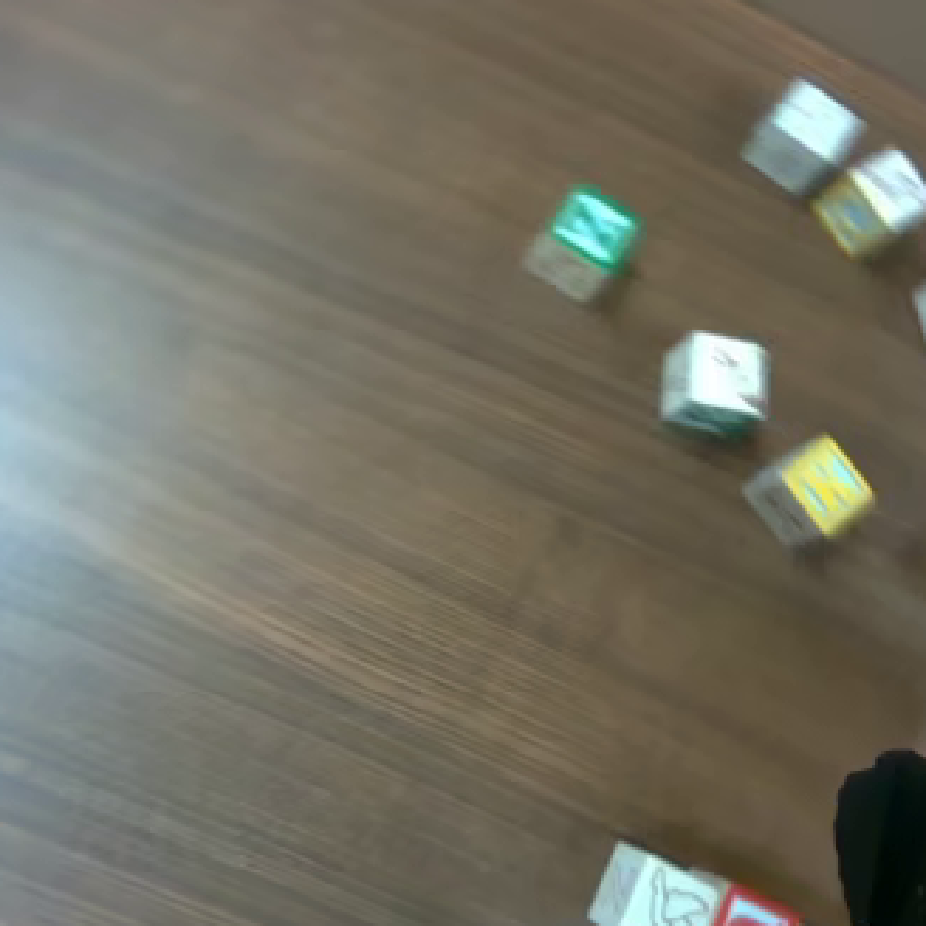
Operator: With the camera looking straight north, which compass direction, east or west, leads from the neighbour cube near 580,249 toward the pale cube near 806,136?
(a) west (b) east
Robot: (b) east
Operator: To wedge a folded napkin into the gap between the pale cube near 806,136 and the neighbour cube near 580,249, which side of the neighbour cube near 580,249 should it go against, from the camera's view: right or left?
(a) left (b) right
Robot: (b) right
